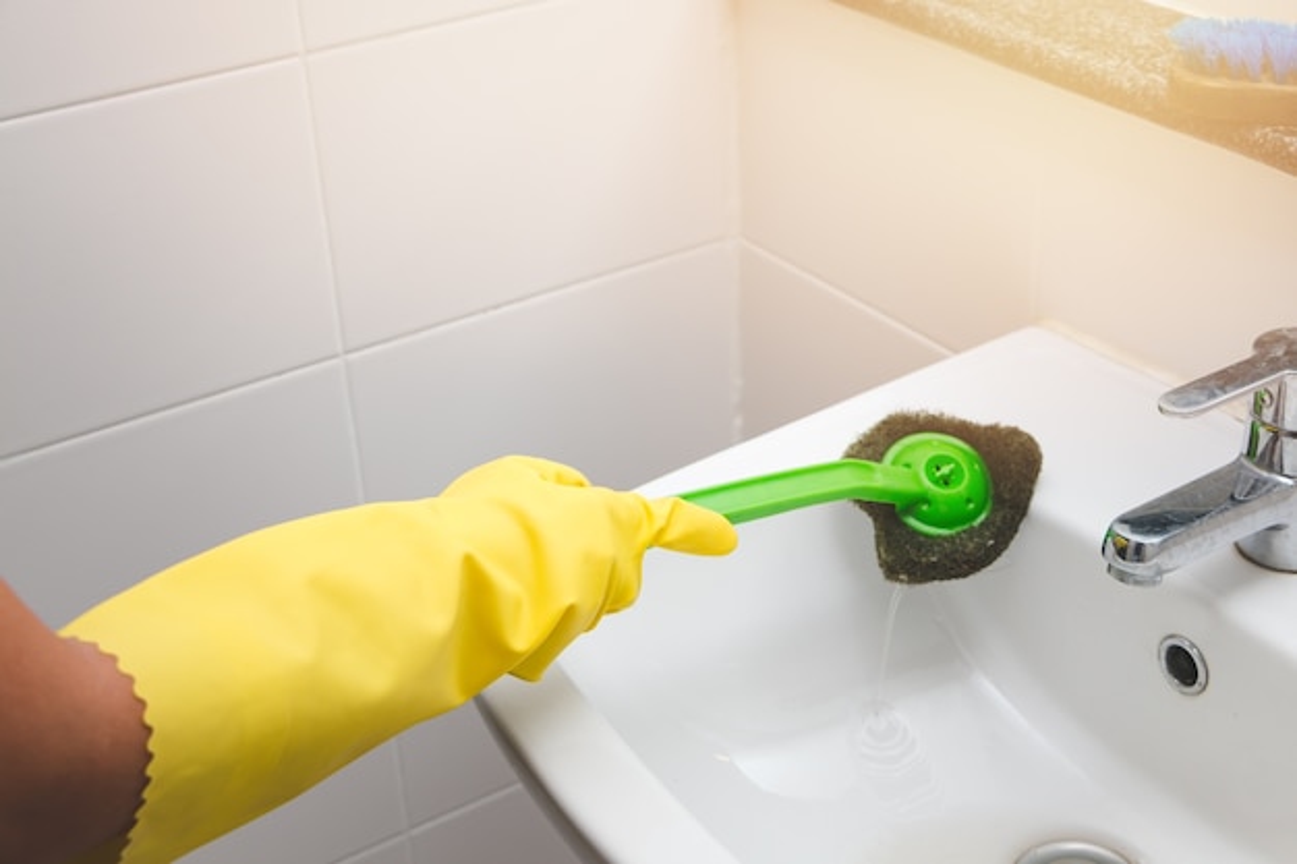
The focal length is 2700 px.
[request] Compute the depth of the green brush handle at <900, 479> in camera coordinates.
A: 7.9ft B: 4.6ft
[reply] B
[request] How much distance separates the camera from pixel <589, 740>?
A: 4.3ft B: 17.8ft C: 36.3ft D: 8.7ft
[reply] A
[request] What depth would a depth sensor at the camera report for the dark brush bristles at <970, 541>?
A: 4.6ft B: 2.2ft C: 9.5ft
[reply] A
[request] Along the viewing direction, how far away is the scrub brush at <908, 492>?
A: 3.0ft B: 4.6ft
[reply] B
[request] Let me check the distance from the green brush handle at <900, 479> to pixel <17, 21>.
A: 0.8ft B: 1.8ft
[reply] B
